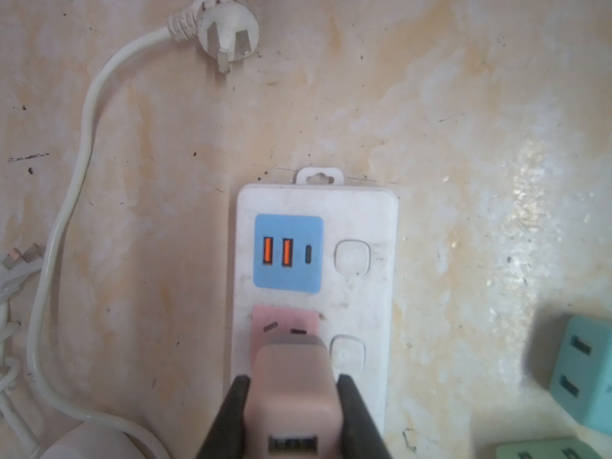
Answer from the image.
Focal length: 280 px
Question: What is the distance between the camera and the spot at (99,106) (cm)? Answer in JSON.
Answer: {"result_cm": 19.0}

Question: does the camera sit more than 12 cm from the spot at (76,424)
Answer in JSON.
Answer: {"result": true}

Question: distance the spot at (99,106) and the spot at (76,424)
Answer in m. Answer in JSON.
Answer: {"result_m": 0.220}

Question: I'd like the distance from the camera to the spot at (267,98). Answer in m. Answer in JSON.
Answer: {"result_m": 0.166}

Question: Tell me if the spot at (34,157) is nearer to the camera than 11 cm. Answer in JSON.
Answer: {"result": false}

